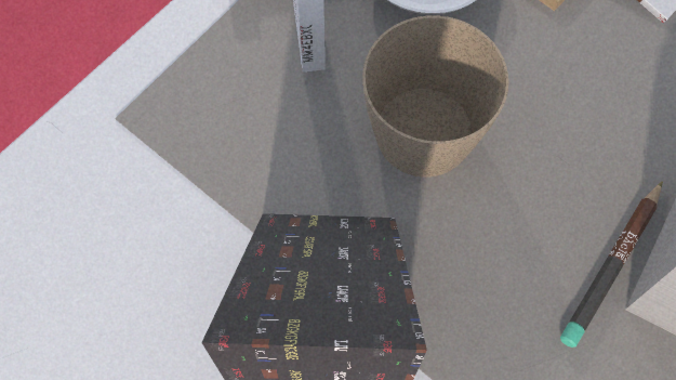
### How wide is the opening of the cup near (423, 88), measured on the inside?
69 millimetres

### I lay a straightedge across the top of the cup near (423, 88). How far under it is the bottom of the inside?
57 millimetres

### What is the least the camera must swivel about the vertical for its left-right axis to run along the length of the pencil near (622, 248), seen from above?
56°

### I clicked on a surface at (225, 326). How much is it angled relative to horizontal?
57°

